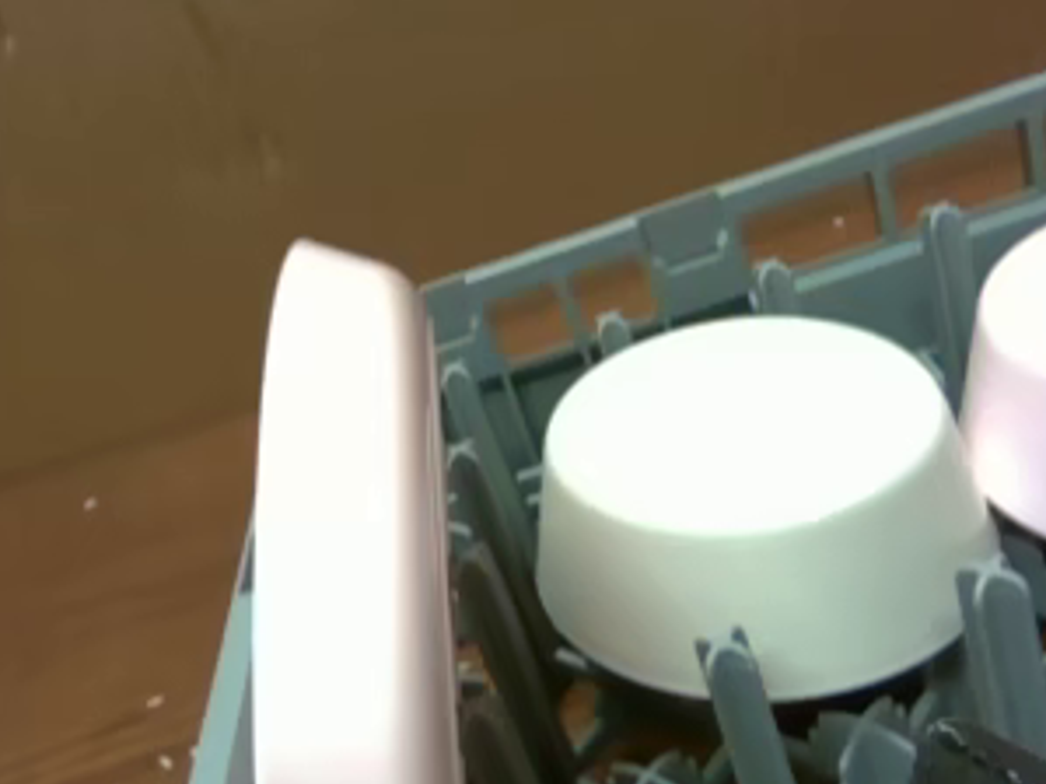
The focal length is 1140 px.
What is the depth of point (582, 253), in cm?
41.3
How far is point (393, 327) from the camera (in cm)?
16.9
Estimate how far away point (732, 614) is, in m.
0.255
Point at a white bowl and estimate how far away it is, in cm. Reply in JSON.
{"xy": [764, 505], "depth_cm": 25.4}
